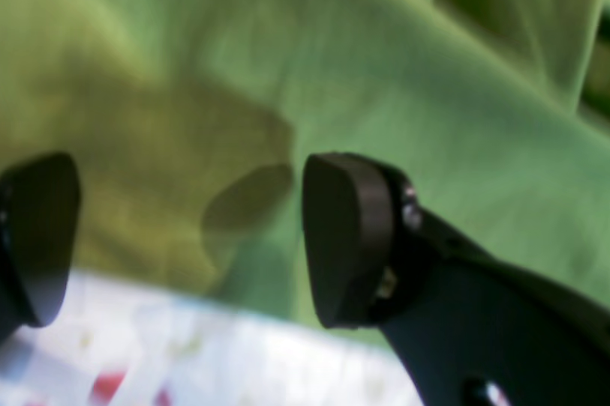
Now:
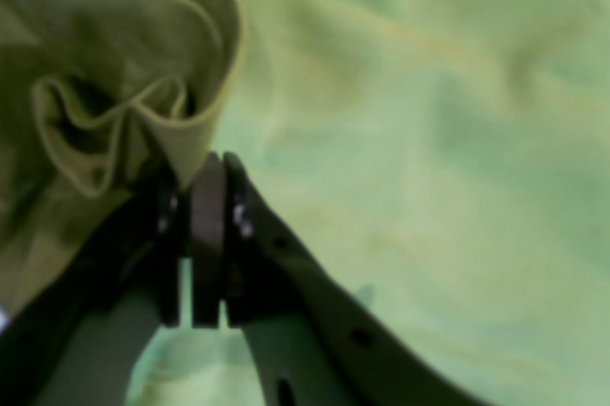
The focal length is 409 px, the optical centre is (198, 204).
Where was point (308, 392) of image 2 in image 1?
on the gripper
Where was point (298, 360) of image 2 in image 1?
on the gripper
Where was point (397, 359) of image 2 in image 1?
on the gripper
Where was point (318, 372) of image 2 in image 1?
on the gripper
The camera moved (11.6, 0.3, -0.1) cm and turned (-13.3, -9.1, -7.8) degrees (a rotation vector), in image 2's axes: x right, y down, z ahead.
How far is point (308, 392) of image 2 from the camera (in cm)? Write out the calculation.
Match in image 1: it moves with the camera, so can't triangulate
Estimated depth ≈ 7.0 cm
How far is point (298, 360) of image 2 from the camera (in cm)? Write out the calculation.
Match in image 1: it moves with the camera, so can't triangulate
Estimated depth ≈ 7.3 cm
